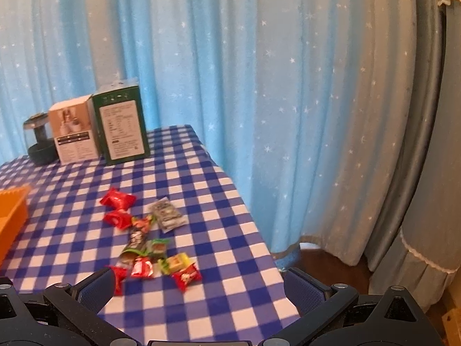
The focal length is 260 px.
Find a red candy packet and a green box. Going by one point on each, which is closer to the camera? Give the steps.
Red candy packet: at (189, 274), depth: about 35.2 cm
Green box: at (117, 104), depth: about 60.3 cm
Depths: 35.2 < 60.3
Answer: red candy packet
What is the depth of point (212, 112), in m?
0.955
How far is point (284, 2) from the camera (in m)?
0.633
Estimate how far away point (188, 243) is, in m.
0.426
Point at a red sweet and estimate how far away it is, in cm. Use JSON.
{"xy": [115, 199], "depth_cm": 51.0}
